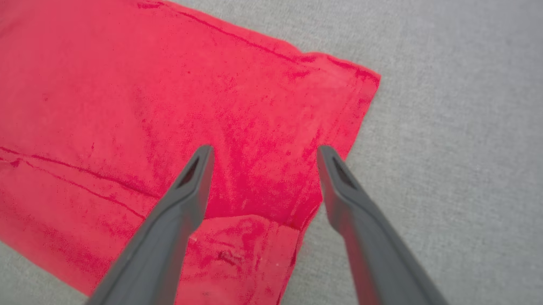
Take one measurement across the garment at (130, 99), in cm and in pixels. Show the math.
Physical span ~ 24.3 cm
Edge pixels: (53, 274), (173, 3)
Span in pixels = sqrt((173 - 53)**2 + (274 - 3)**2) = 296 px
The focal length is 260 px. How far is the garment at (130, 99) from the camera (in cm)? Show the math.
Depth = focal length * physical span / span in pixels = 260 * 24.3 / 296 = 21.3 cm
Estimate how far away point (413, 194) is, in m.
0.18
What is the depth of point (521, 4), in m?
0.24
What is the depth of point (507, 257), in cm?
16.7
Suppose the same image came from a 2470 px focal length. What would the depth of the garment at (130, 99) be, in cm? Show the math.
Depth = focal length * physical span / span in pixels = 2470 * 24.3 / 296 = 202.8 cm
